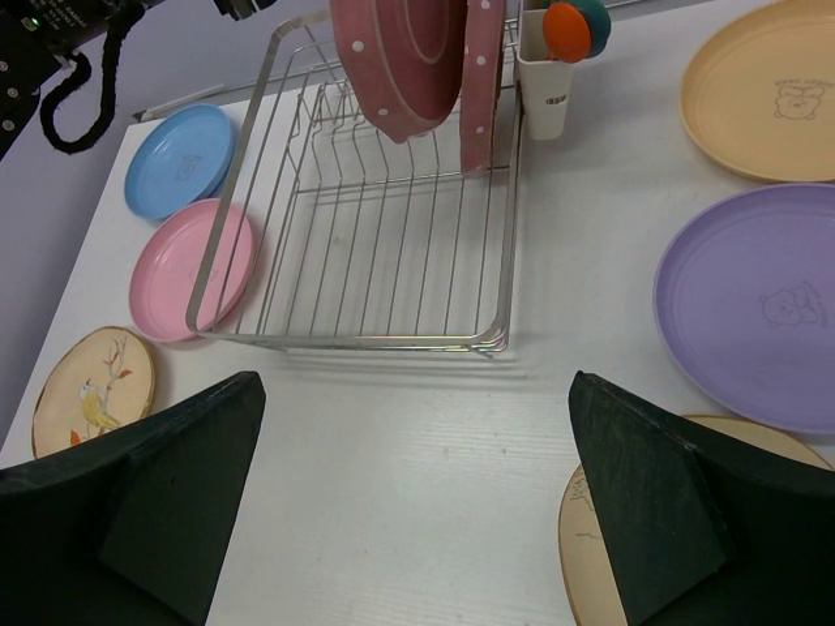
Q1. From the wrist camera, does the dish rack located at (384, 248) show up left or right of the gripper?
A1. Left

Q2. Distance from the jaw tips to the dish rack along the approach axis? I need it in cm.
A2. 34.0 cm

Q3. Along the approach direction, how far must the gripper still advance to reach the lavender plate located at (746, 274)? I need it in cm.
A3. 21.2 cm

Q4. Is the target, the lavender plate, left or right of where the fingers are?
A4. Right

